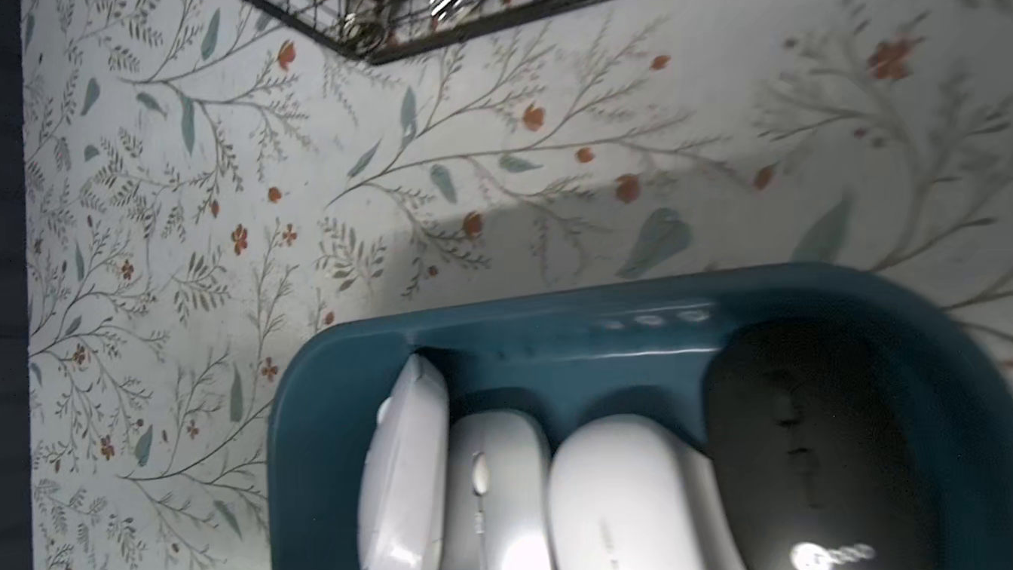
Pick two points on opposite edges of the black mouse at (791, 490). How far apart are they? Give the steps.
True size: about 5.9 cm
Opposite edges: (725, 516), (908, 447)
Size in the image = sqrt((908 - 725)^2 + (516 - 447)^2) = 196 px
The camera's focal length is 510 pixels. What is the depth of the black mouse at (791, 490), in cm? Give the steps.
Distance = focal length * true size / size in the image = 510 * 5.9 / 196 = 15.4 cm
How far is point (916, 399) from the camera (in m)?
0.157
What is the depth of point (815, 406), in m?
0.163
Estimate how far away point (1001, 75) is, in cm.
16.2
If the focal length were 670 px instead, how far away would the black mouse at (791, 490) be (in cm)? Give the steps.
Distance = focal length * true size / size in the image = 670 * 5.9 / 196 = 20.2 cm
